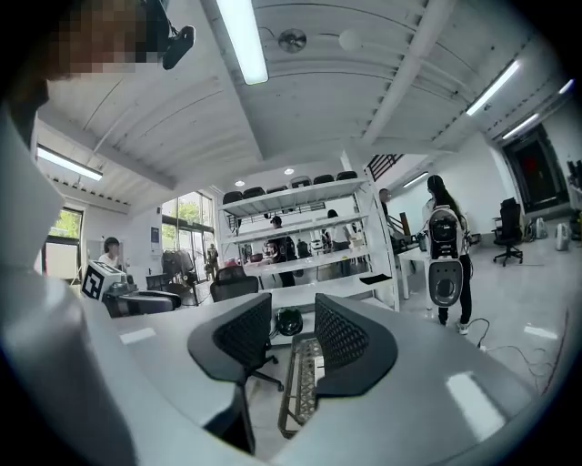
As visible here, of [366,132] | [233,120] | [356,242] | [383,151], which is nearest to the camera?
[233,120]

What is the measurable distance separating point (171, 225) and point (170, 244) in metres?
0.731

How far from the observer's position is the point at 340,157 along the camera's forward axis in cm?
231.8

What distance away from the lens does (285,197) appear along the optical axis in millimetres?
1680

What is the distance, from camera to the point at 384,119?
4.895ft

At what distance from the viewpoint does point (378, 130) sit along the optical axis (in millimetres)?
1742

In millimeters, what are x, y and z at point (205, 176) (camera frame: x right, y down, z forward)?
(-1569, -943, 2158)

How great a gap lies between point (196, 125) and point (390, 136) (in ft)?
10.979

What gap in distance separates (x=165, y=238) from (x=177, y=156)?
3755 mm

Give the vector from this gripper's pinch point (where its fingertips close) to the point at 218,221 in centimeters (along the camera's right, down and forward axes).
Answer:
(-86.9, -13.2, 142.4)

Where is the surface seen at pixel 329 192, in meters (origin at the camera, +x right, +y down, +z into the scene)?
(0.514, -0.486, 1.797)

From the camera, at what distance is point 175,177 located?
2057 mm

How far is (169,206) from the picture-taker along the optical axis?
4171 mm

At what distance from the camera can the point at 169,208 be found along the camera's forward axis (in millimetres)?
4151

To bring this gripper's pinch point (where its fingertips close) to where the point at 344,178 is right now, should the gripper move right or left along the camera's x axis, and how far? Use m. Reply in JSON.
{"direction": "right", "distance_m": 0.731}

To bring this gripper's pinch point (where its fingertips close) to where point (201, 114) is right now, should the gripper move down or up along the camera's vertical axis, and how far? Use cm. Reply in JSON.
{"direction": "up", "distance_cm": 139.6}

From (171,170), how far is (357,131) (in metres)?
3.360

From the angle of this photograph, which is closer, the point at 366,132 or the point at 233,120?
the point at 233,120

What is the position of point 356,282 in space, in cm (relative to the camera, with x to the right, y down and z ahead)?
(82.3, 69.8, 159.9)

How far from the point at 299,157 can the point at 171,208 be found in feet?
17.125

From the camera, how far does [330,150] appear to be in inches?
84.39

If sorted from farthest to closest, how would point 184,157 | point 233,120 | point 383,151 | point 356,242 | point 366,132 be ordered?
point 356,242 → point 383,151 → point 366,132 → point 184,157 → point 233,120

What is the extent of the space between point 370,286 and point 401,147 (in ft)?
9.186

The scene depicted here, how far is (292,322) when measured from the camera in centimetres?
145.9

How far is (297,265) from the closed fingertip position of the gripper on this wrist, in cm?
137.1

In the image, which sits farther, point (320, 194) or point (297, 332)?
point (320, 194)

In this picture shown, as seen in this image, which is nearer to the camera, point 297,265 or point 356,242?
point 297,265
